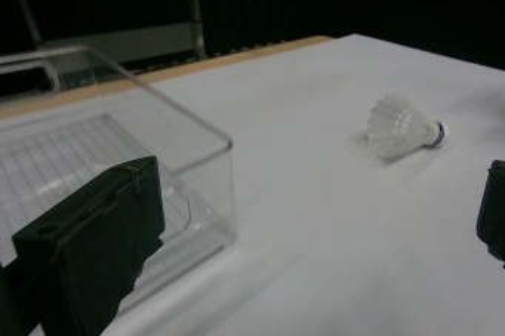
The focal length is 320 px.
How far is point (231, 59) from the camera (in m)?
0.568
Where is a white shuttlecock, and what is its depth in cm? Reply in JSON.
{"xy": [396, 130], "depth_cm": 31.3}
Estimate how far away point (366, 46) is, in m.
0.649
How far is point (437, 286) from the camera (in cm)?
20.0
